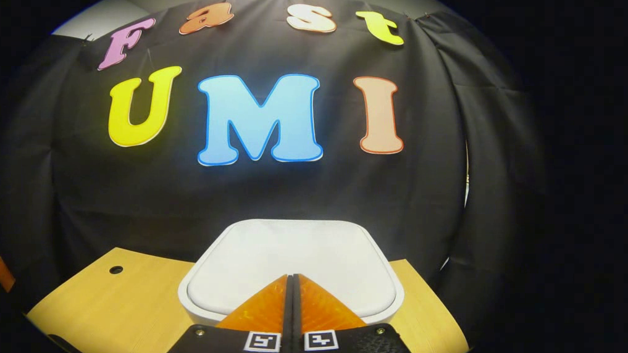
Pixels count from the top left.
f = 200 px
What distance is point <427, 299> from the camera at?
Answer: 0.358 metres
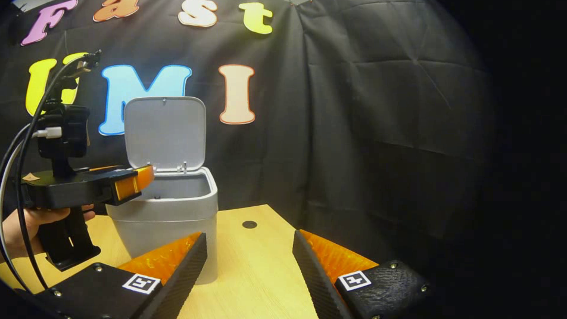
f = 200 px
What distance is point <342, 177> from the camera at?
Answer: 0.873 metres
